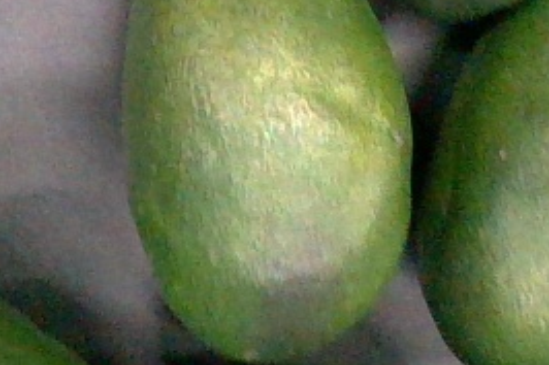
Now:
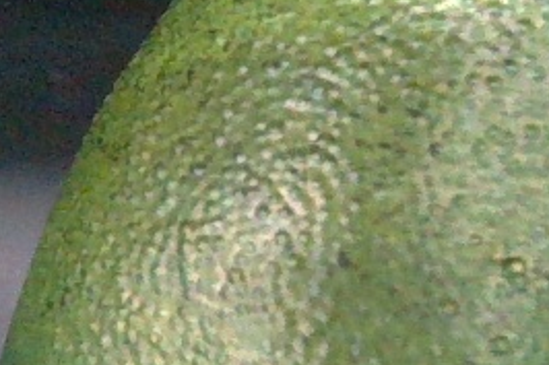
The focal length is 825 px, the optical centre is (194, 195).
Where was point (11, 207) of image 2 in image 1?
out of view
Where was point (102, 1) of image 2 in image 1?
out of view
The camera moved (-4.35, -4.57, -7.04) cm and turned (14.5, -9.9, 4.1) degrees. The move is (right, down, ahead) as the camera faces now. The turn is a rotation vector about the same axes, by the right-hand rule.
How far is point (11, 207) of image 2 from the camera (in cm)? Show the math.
Match in image 1: out of view, so can't triangulate
Estimated depth ≈ 27.4 cm
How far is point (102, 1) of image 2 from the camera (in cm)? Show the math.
Match in image 1: out of view, so can't triangulate
Estimated depth ≈ 27.4 cm
